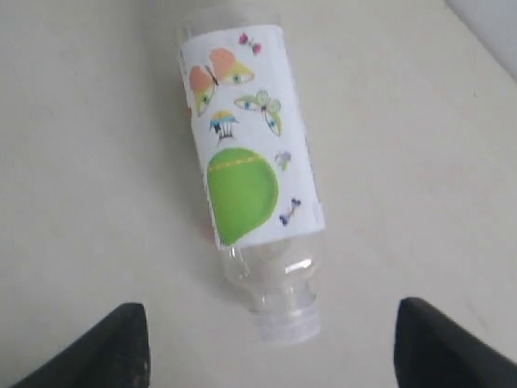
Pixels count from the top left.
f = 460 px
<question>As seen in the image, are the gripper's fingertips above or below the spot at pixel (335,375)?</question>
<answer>above</answer>
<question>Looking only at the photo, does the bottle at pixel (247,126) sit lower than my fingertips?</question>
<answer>no</answer>
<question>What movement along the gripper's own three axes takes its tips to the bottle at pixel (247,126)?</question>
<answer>left by 10 mm, up by 29 mm, forward by 140 mm</answer>
